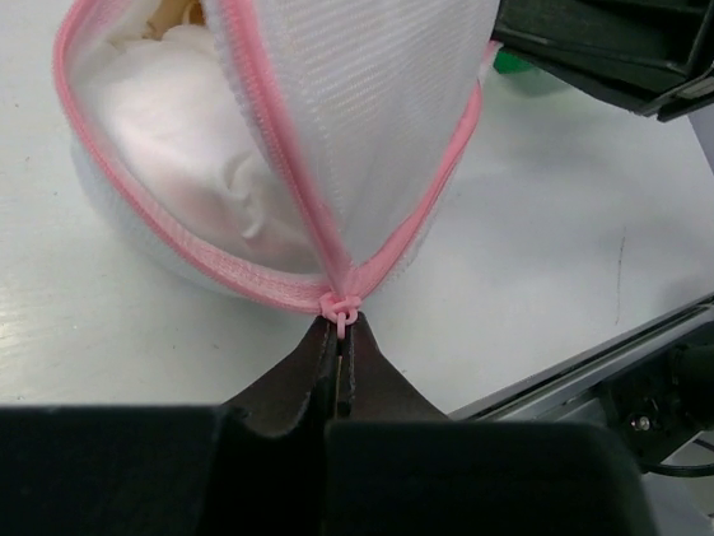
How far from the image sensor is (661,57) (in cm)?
18.2

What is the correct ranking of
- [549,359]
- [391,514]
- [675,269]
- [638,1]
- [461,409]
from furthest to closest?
[675,269] > [549,359] > [461,409] > [638,1] > [391,514]

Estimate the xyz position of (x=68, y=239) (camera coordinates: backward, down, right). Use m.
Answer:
(-0.232, -0.013, -0.135)

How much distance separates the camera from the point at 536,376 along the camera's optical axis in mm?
349

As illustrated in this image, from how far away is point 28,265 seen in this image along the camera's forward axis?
0.22 metres

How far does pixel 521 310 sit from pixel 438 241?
8.3cm

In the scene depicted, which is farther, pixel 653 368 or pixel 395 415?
pixel 653 368

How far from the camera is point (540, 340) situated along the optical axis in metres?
0.36

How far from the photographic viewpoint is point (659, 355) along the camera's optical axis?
0.40 m

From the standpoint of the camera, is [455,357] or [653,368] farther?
[653,368]

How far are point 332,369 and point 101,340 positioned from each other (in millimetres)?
171

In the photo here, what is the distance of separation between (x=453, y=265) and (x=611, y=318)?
16.5 centimetres

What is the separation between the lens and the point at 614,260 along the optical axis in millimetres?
428

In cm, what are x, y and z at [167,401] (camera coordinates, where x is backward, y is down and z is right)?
(-23.3, 6.2, -8.8)

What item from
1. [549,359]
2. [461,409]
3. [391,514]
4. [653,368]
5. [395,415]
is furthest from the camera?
[653,368]

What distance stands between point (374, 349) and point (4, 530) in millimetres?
84

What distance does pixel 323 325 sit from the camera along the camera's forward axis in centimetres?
12.8

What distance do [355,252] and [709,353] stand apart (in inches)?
14.87

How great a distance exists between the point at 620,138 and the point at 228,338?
43.8cm

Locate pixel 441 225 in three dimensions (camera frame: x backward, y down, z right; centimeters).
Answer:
(-34.3, -2.9, 5.8)

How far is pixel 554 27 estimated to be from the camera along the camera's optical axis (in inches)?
7.49

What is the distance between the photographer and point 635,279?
17.18 inches

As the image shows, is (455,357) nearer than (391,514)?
No
